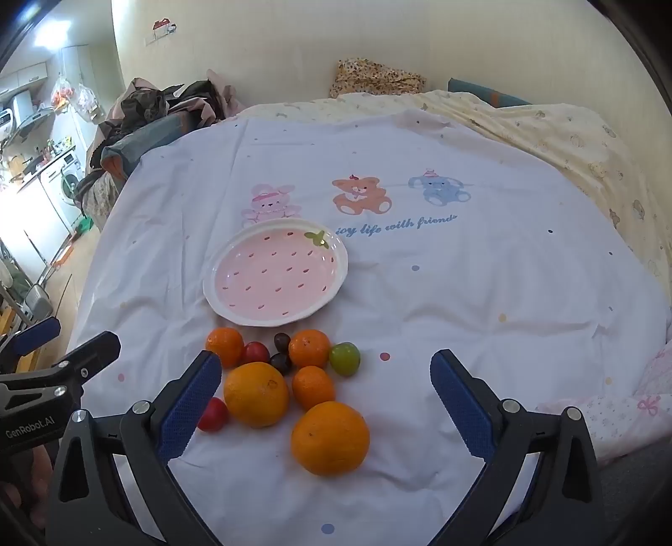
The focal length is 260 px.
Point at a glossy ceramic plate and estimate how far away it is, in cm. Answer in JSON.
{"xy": [275, 275], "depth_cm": 35.9}
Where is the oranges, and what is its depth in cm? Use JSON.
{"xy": [330, 438], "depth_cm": 16.1}
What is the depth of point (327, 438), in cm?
16.1
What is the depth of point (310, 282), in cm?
34.4
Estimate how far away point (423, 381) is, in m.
0.220
